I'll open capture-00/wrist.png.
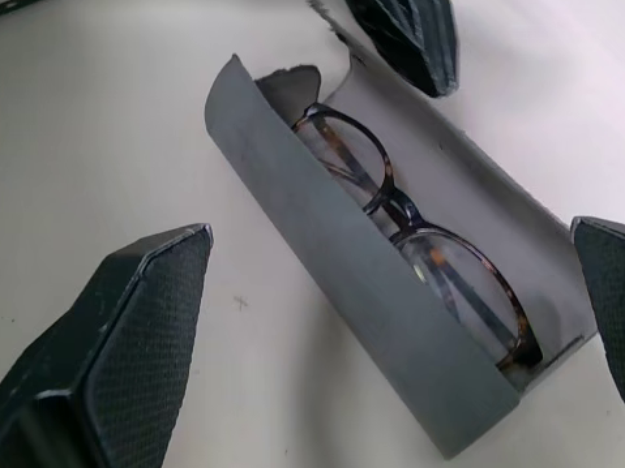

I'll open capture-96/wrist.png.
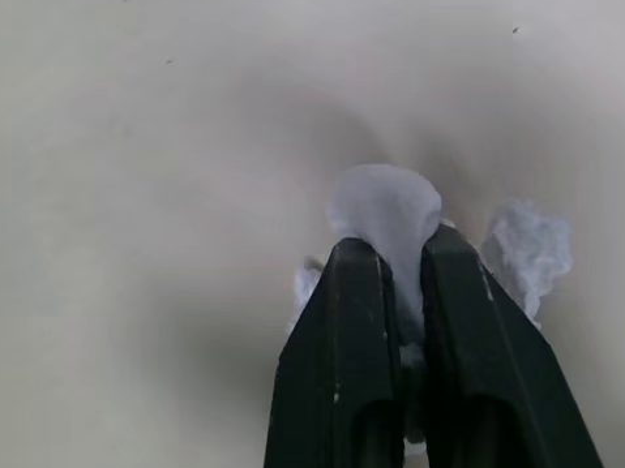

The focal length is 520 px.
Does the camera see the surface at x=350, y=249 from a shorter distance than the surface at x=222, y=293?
Yes
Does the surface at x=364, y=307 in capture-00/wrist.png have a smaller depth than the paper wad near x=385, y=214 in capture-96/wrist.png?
No
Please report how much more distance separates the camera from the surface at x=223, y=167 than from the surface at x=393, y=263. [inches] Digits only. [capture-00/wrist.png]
2.7
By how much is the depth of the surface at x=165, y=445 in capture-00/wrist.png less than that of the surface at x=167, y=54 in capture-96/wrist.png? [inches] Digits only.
2.6
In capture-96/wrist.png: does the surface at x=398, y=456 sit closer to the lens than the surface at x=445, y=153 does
Yes
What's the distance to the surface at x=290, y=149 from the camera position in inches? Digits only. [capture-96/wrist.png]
5.3
